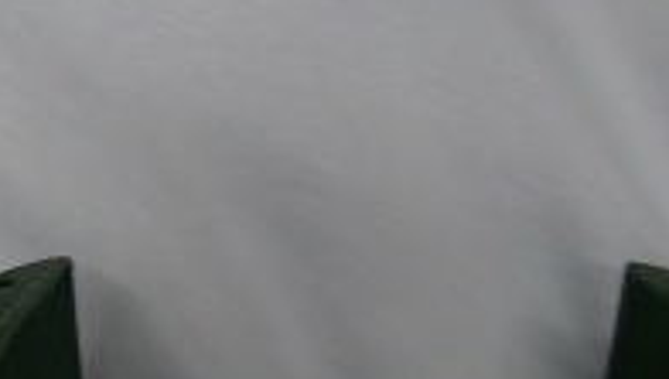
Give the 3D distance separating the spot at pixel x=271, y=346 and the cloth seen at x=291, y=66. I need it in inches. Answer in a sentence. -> The vector from the spot at pixel x=271, y=346 to the cloth seen at x=291, y=66 has a length of 2.2 inches.
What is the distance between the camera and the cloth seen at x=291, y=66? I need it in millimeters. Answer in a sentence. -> The camera is separated from the cloth seen at x=291, y=66 by 145 millimeters.
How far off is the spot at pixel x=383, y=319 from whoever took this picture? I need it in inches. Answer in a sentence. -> Seen from the camera, the spot at pixel x=383, y=319 lies at a depth of 4.8 inches.
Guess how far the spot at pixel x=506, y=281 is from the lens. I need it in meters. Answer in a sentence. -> The estimated depth of the spot at pixel x=506, y=281 from the camera is 0.127 meters.
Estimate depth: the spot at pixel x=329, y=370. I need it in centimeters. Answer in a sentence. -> The range from the camera to the spot at pixel x=329, y=370 is 11.7 centimeters.
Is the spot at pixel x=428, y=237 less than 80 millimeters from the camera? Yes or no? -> no
